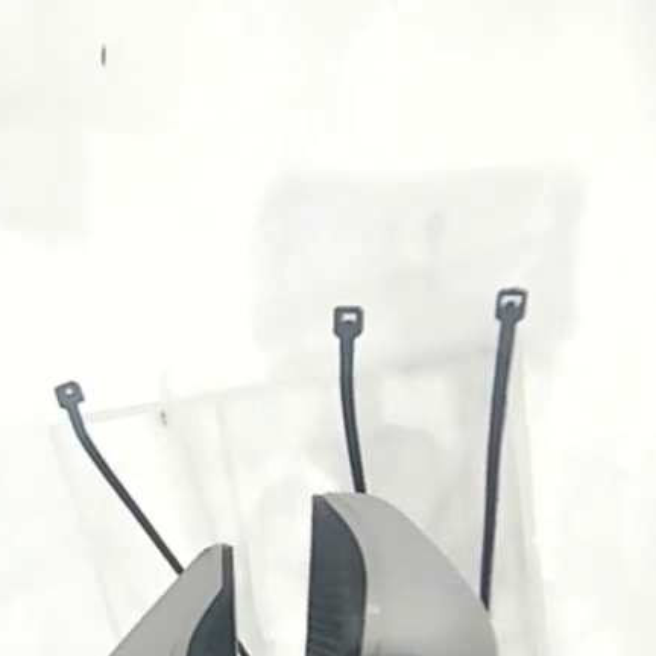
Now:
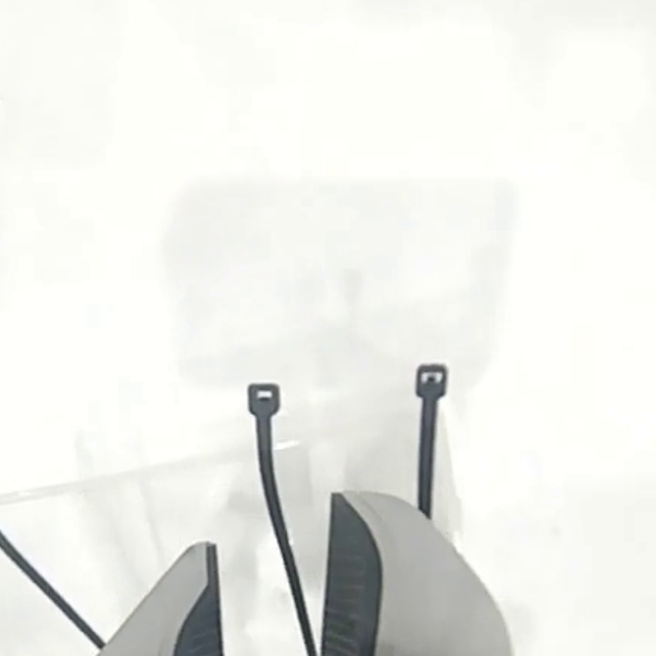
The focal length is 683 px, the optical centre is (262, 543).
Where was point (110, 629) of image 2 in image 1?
[183, 558]
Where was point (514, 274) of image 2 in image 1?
[596, 215]
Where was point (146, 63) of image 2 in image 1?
[249, 8]
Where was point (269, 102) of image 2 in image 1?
[365, 45]
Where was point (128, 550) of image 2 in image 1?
[205, 482]
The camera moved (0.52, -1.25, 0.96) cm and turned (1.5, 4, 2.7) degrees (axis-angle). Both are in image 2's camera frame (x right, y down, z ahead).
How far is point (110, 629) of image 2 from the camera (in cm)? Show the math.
Same point in image 1: (183, 558)
Lens distortion: small
Corrected for the turn = (183, 558) rotated by (-1.5, -4, -2.7) degrees = (135, 581)
Disparity in y = 581 - 629 = -48 px
Pixels from centre = 581 - 543 = 38 px
Depth = (focal length * move down - pixels from centre * move ahead) / disparity = (683 * (-1.25) - 38 * 0.96) / (-48) = (-853.75 - 36.48) / (-48) = -890.23 / (-48) = 18.5 cm
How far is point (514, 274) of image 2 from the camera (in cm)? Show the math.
Same point in image 1: (596, 215)
Lens distortion: small
Corrected for the turn = (596, 215) rotated by (-1.5, -4, -2.7) degrees = (521, 233)
Disparity in y = 233 - 274 = -41 px
Pixels from centre = 233 - 543 = -310 px
Depth = (focal length * move down - pixels from centre * move ahead) / disparity = (683 * (-1.25) - (-310) * 0.96) / (-41) = (-853.75 - (-297.6)) / (-41) = -556.15 / (-41) = 13.6 cm
